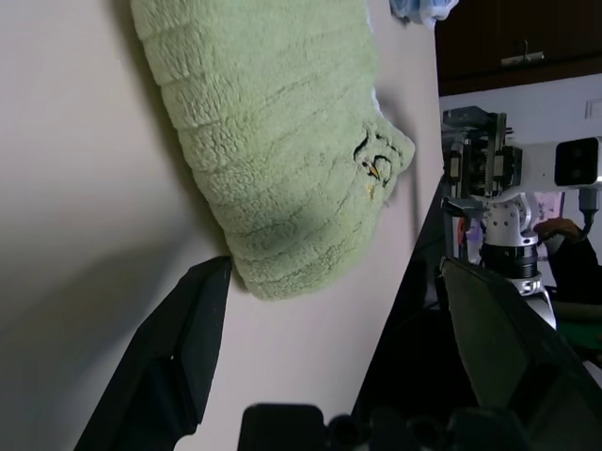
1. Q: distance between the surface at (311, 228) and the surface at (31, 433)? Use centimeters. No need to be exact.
10
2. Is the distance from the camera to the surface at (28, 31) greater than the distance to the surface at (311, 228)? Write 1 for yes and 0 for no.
0
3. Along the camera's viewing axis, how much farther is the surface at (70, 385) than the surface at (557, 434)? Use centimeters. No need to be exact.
3
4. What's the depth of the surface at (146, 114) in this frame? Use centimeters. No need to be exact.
12
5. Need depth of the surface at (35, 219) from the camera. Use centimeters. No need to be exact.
9
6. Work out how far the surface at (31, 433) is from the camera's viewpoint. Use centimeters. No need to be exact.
9
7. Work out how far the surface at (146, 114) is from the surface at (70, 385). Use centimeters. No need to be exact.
8
